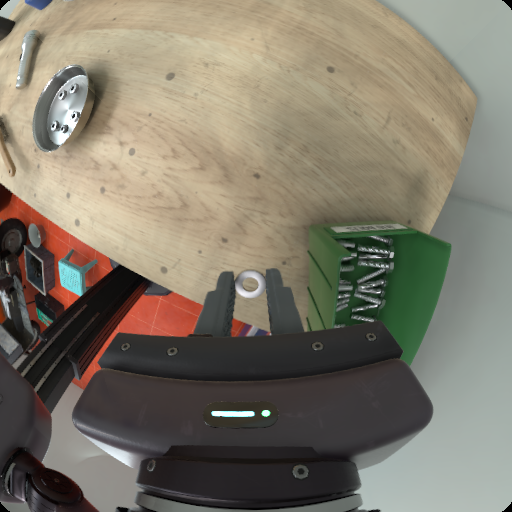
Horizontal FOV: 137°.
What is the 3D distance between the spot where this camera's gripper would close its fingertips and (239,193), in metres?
0.150

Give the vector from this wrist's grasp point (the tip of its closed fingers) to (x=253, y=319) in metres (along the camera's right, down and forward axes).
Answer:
(0.000, 0.086, 0.183)

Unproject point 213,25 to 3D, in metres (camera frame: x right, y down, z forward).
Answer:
(-0.061, -0.332, 0.174)

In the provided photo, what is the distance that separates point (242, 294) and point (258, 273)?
0.072ft

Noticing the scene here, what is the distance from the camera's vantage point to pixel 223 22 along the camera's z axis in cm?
17.3

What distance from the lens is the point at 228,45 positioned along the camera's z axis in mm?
191

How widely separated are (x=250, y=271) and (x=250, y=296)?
22mm

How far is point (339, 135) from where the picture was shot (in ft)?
0.793

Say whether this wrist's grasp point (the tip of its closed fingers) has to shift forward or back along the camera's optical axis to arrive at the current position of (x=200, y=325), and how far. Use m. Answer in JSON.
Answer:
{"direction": "back", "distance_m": 0.063}

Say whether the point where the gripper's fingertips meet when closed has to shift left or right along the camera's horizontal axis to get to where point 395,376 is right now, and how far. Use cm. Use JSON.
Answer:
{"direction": "right", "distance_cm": 4.6}

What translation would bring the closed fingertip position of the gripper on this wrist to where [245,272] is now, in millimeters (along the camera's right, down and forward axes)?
(-3, -7, -6)

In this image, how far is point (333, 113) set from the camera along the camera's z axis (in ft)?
0.756

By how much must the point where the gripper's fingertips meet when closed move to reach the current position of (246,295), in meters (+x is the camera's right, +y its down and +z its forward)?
(-0.003, 0.011, 0.001)

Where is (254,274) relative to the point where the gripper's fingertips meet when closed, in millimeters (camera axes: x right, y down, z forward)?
(3, -6, -5)

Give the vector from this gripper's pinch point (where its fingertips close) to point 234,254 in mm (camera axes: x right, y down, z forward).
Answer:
(-26, -21, 141)

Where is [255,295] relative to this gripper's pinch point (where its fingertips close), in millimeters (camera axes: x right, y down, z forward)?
(4, 11, 2)

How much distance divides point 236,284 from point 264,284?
0.069 feet

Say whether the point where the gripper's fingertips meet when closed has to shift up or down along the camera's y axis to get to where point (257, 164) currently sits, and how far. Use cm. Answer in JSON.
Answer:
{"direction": "up", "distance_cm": 13.7}

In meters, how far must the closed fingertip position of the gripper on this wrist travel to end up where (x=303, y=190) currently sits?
0.166

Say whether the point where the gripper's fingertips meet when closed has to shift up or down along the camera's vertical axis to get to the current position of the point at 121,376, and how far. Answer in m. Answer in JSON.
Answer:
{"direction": "down", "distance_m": 0.020}
